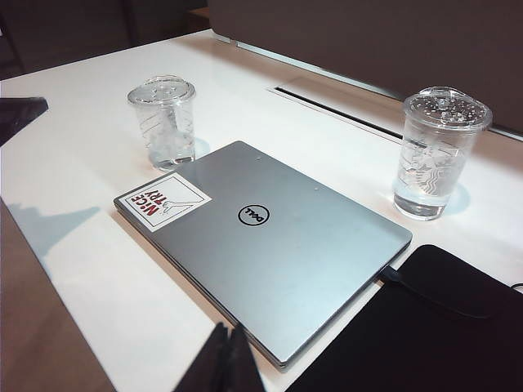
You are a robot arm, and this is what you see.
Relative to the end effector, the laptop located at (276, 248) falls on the right.
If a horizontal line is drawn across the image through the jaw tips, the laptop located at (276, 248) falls above it.
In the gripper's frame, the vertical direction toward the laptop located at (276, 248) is down.
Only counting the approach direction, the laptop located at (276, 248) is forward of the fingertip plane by 271 millimeters.
